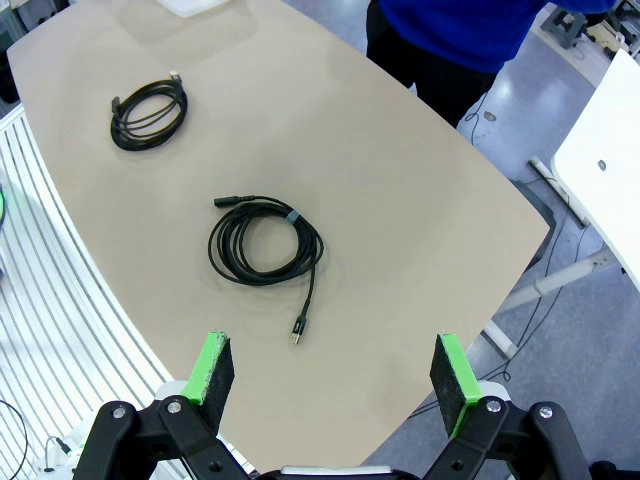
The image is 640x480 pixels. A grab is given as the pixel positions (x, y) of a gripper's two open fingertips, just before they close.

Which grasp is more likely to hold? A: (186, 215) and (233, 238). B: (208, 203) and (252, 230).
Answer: B

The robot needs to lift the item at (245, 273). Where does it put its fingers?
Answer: [[256, 193], [264, 222]]

